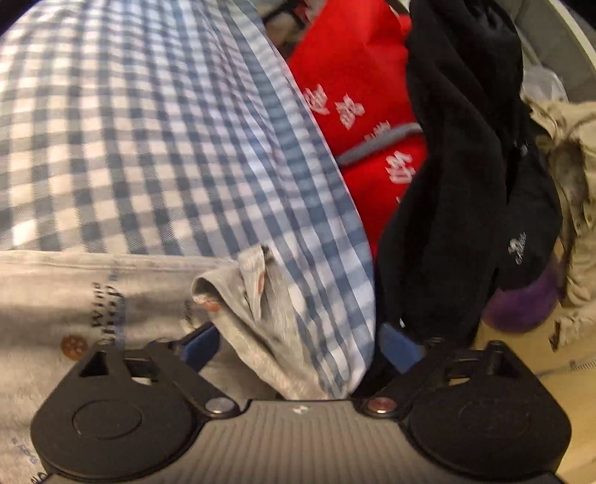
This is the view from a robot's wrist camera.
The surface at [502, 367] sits 7.0 cm from the camera.
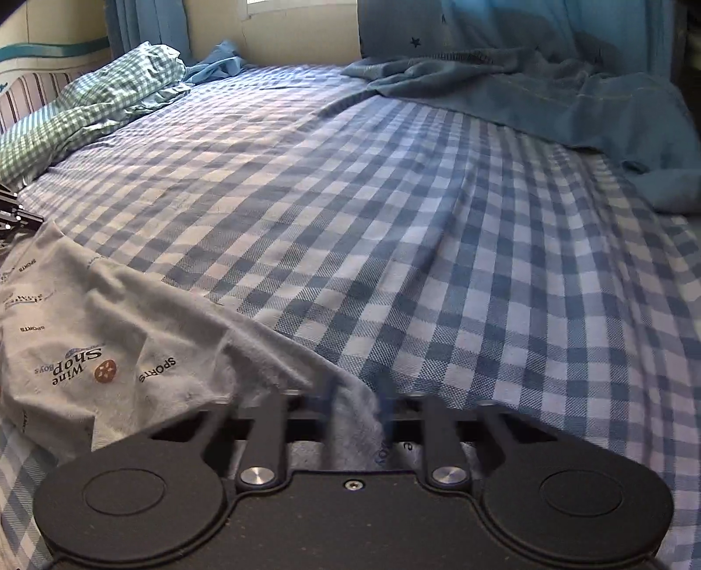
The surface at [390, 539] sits 4.1 cm from the camera.
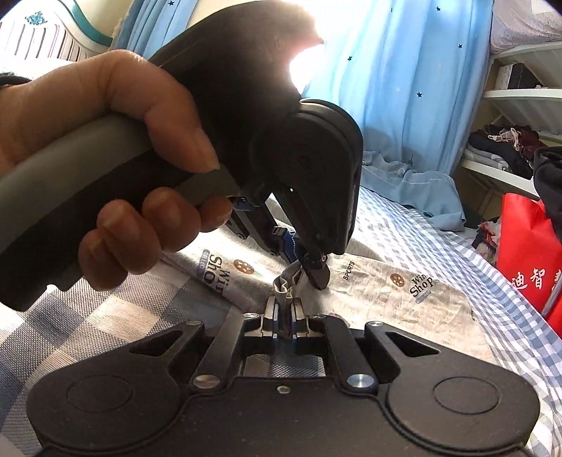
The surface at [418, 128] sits 125.1 cm from the camera.
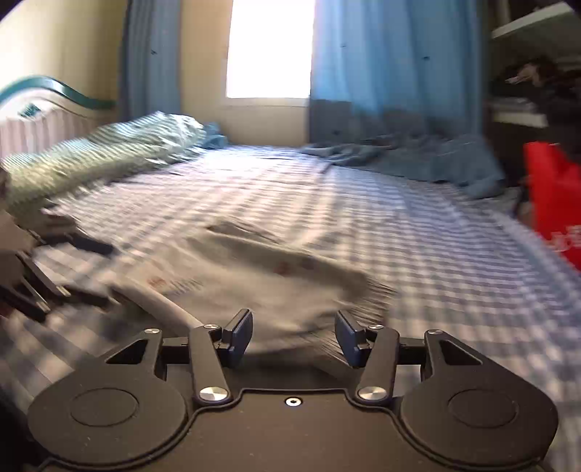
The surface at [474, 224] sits 53.0 cm from the camera.
